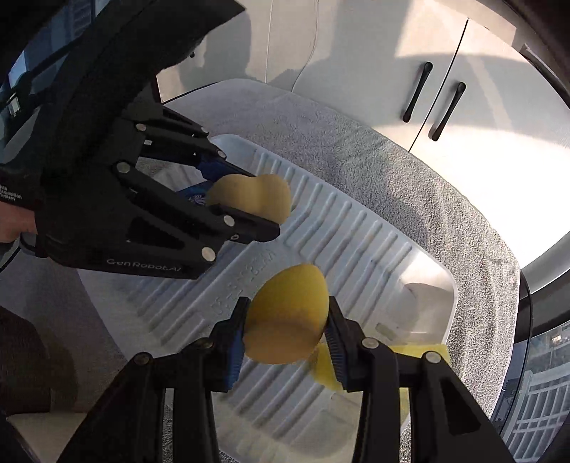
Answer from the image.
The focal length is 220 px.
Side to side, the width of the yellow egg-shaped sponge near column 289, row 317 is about 0.036 m.
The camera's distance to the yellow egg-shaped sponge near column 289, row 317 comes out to 0.088 m.
